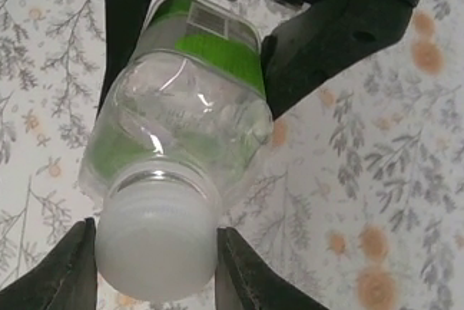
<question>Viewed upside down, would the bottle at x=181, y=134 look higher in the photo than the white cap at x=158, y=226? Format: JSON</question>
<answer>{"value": "no"}</answer>
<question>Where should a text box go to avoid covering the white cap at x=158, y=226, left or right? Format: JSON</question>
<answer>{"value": "right"}</answer>
